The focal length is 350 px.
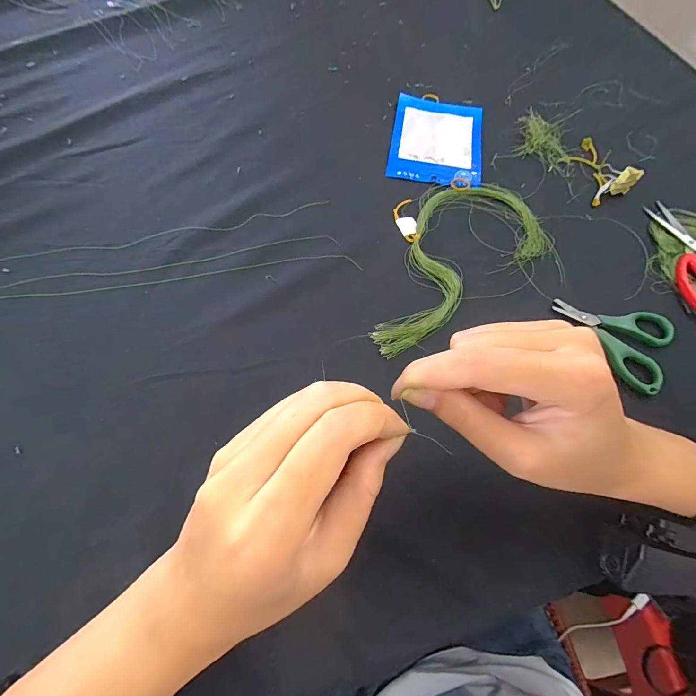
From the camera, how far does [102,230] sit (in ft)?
1.04

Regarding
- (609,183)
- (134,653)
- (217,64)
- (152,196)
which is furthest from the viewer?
(217,64)

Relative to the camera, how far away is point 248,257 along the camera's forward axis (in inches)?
12.30

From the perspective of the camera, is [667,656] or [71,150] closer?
[71,150]

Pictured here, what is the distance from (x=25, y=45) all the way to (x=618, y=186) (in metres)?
0.71

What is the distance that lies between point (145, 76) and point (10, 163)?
7.17 inches

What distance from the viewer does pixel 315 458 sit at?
0.11 metres

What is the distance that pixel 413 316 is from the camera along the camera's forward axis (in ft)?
0.96

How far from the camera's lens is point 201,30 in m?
0.46

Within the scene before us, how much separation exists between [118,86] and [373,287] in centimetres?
39.7

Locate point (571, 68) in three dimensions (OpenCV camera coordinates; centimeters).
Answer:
(29.6, -37.1, 46.2)

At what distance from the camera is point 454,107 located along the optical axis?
0.42 metres

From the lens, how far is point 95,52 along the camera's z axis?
427mm

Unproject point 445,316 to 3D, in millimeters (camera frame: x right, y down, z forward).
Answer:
(83, -27, 296)

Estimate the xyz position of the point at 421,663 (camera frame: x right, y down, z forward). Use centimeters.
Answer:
(8.2, 35.3, 39.0)

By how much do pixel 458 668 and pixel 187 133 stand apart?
2.083ft

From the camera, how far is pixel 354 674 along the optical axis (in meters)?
0.37

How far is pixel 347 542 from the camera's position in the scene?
13.7 centimetres

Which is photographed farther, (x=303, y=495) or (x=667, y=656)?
(x=667, y=656)

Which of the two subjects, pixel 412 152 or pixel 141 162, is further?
pixel 412 152

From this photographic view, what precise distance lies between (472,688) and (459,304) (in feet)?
1.19

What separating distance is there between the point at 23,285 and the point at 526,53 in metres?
0.67

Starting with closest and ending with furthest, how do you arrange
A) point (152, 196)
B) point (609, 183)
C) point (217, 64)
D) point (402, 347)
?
point (402, 347) < point (152, 196) < point (609, 183) < point (217, 64)
